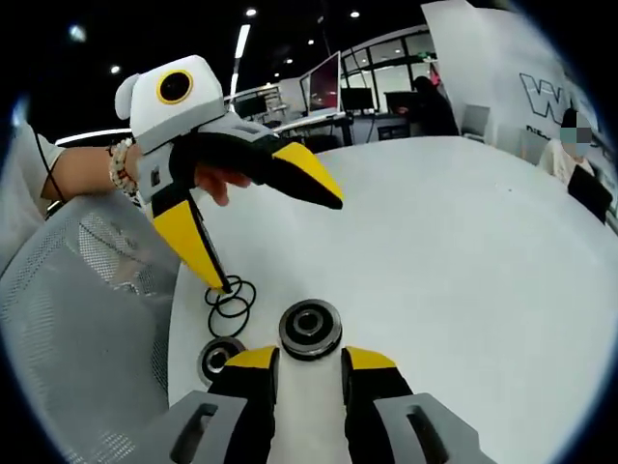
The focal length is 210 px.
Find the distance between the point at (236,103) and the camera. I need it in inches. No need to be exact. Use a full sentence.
Seen from the camera, the point at (236,103) lies at a depth of 102 inches.
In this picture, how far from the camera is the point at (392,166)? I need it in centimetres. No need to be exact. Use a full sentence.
The point at (392,166) lies at roughly 39 centimetres from the camera.
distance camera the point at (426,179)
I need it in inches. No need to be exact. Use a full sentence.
In camera coordinates, the point at (426,179) has a depth of 13 inches.
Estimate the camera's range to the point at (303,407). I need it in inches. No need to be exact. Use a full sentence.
The distance from the camera to the point at (303,407) is 4 inches.
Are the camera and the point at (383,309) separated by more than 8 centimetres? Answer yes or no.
yes
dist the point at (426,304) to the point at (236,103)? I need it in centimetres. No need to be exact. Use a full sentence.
Taking depth into account, the point at (426,304) and the point at (236,103) are 366 centimetres apart.
